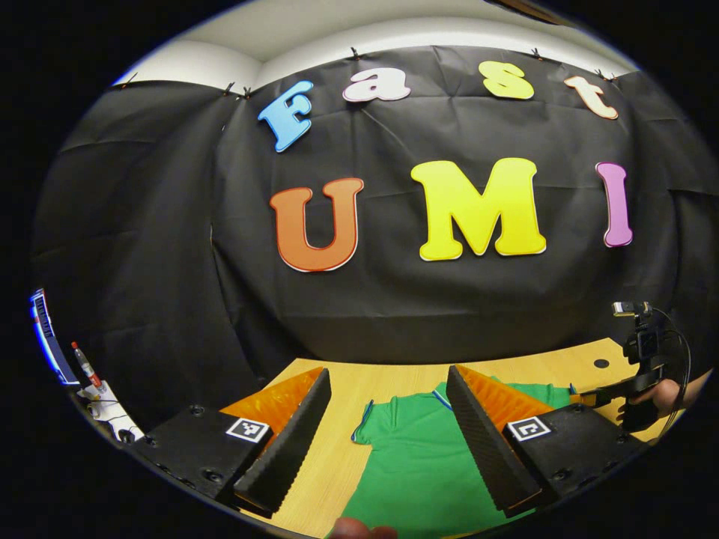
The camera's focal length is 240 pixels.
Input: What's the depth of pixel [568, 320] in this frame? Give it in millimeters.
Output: The depth is 476 millimeters.
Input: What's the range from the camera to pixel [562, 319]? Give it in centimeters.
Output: 48.1 centimeters or so.
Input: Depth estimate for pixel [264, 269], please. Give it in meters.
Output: Estimated at 0.726 meters.
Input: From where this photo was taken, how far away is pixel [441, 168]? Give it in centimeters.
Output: I'd estimate 54.2 centimeters.
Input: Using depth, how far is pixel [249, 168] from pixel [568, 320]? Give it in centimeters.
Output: Somewhere around 117.6 centimeters.
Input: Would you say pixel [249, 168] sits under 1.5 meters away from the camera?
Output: yes
